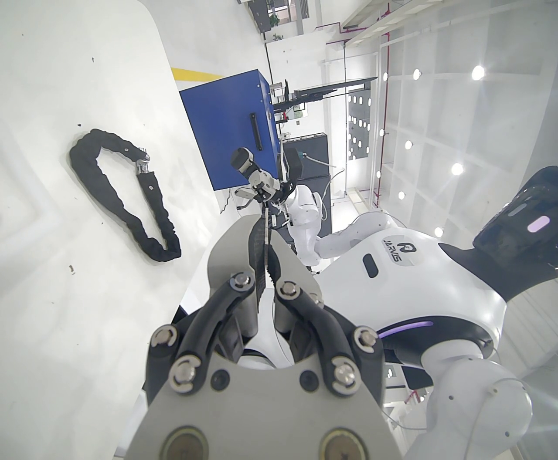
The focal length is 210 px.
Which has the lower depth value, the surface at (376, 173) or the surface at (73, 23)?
the surface at (73, 23)
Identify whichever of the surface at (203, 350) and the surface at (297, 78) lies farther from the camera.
the surface at (297, 78)
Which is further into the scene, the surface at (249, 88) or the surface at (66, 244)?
the surface at (249, 88)
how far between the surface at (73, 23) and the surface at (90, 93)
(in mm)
106 mm
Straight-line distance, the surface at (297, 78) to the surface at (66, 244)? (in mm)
7552 mm
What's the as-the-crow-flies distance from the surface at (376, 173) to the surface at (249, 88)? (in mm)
6898 mm
